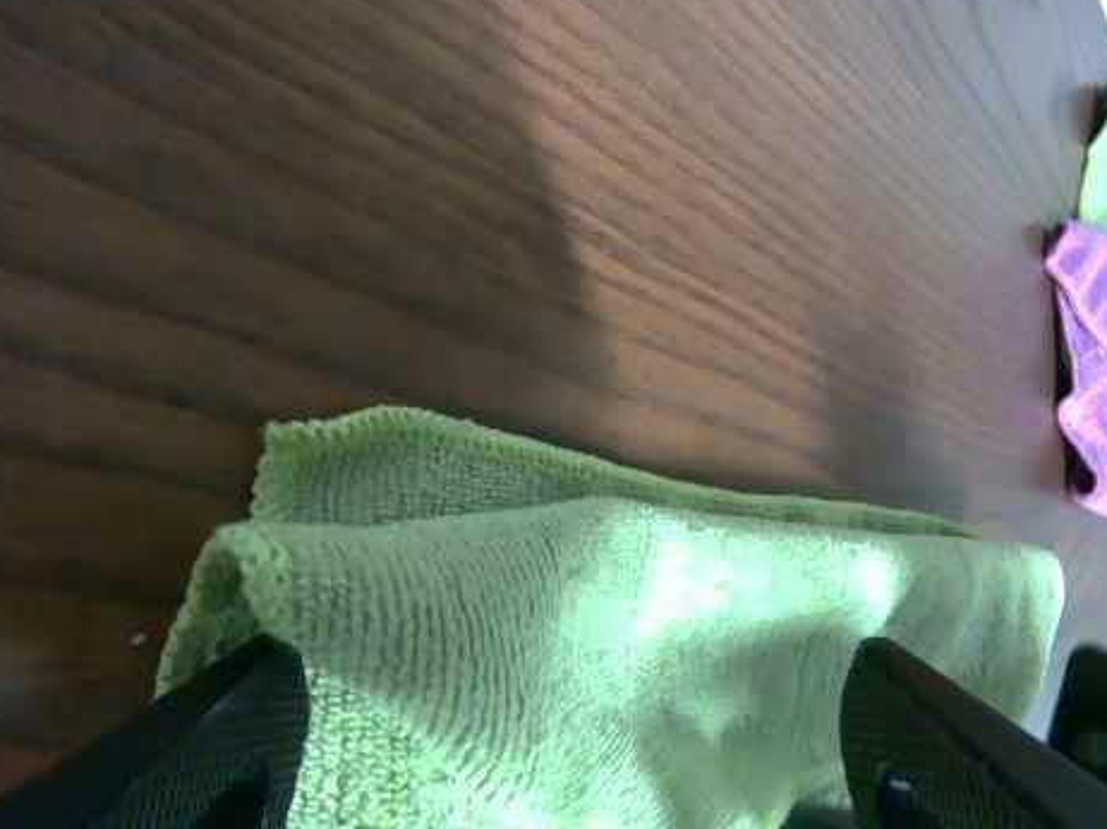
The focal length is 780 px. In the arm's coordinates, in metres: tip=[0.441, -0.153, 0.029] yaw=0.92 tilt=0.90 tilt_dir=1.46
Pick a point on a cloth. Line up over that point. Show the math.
Cloth: at (573, 624)
Going straight down, the gripper lands at: (475, 642)
Error right in the image ≈ 0.023 m
Error up in the image ≈ -0.004 m
Image right, in the arm's axes = (cos(yaw), sin(yaw)) = (cos(0.92), sin(0.92)) = (0.606, 0.796)
Image up, in the arm's axes = (-sin(yaw), cos(yaw)) = (-0.796, 0.606)
Move = error right × image right + error up × image up = 0.023 × (0.606, 0.796) + (-0.004) × (-0.796, 0.606) = (0.017, 0.016) m
Goal = tip + move = (0.441, -0.153) + (0.017, 0.016) = (0.458, -0.137) m
Distance to move = √(0.017² + 0.016²) = 0.023 m
Lined up before moving (within 0.02 m)? 0.023 ≥ 0.02, so no
